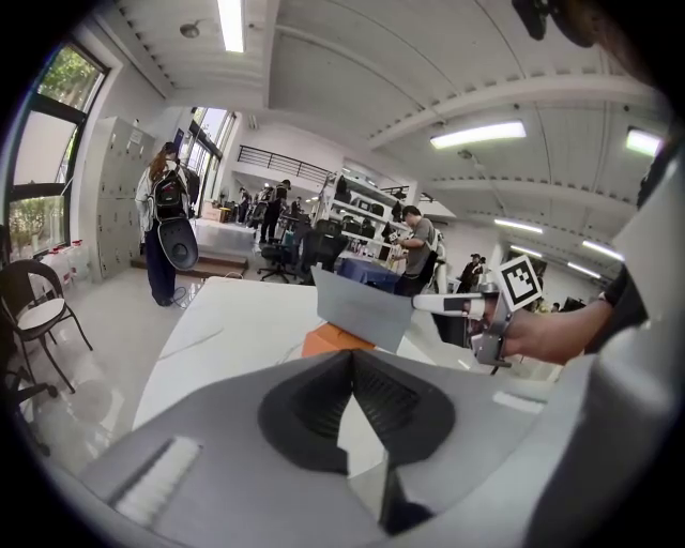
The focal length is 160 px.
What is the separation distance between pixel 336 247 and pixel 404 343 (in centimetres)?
148.4

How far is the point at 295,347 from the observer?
1.236 ft

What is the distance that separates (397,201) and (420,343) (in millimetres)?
2377

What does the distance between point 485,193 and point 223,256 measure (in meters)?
5.409

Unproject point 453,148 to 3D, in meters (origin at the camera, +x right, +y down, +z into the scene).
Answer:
(1.751, -2.040, 1.959)

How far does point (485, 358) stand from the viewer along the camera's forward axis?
175mm

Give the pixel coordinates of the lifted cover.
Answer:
(364, 309)

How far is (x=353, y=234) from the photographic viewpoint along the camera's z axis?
103.28 inches

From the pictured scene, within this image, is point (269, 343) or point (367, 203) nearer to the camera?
point (269, 343)

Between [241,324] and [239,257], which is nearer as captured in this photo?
[241,324]

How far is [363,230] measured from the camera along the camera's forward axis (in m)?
2.819

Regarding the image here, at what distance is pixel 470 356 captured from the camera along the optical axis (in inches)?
69.77

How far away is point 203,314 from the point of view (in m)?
0.357

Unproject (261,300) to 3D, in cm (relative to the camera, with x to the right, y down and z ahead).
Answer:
(-30.2, 9.9, 53.3)

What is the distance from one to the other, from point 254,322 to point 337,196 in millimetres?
2360

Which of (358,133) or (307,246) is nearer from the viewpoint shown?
(307,246)

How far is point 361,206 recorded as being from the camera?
2.614 m

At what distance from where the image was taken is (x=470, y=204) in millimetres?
3722
